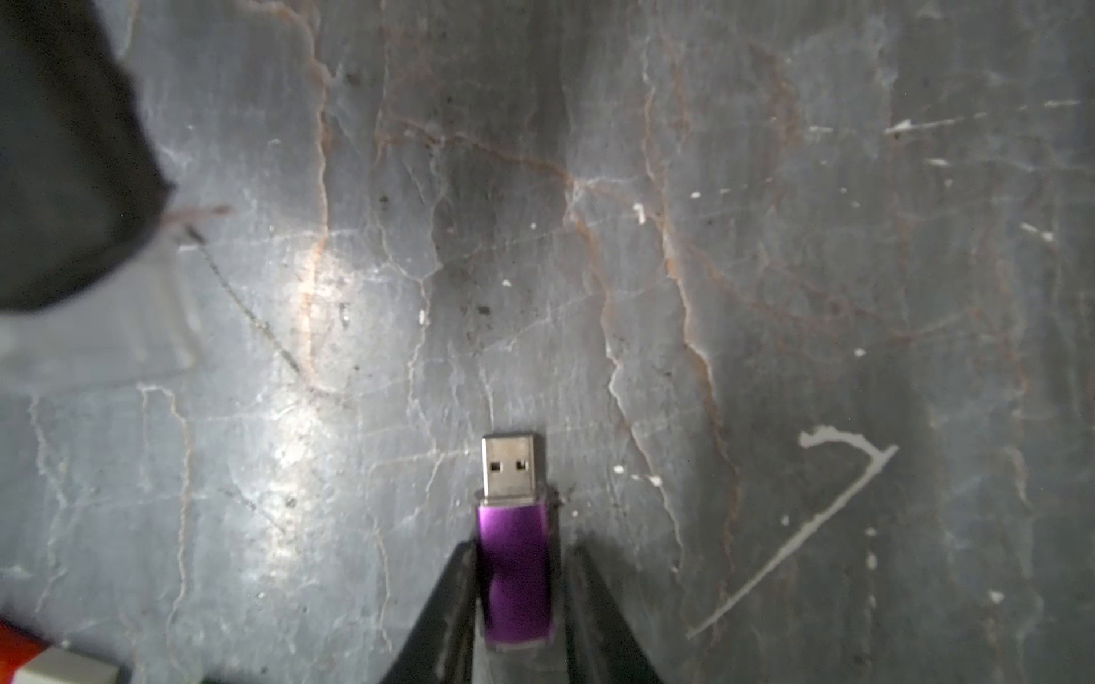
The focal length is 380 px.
**How is the purple usb drive positioned relative to the camera? Give its x, y, z in centimeters, where the axes are x right, y down, z forward.**
(-0.3, 5.0, 9.1)

